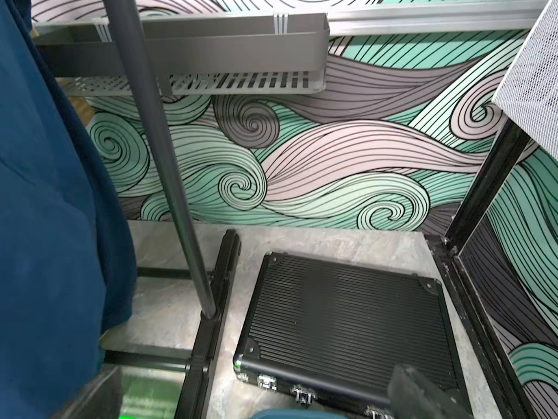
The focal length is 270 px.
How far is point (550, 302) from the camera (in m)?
0.387
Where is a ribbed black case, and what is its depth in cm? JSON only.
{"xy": [347, 317], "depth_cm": 41.4}
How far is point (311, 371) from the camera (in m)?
0.364
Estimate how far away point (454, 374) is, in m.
0.352
